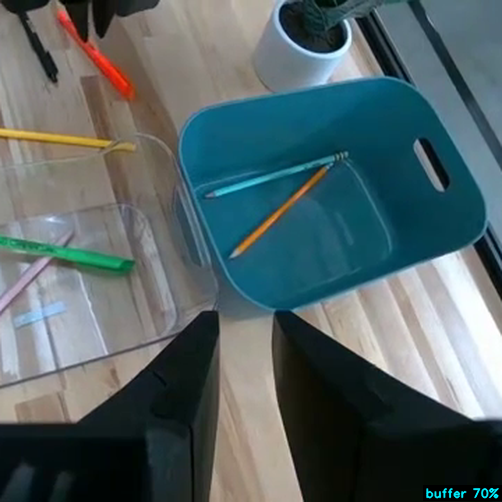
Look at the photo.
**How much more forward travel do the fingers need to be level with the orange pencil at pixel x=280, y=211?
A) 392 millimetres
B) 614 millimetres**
A) 392 millimetres

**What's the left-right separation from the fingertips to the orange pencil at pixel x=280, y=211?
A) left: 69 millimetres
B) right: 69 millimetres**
B) right: 69 millimetres

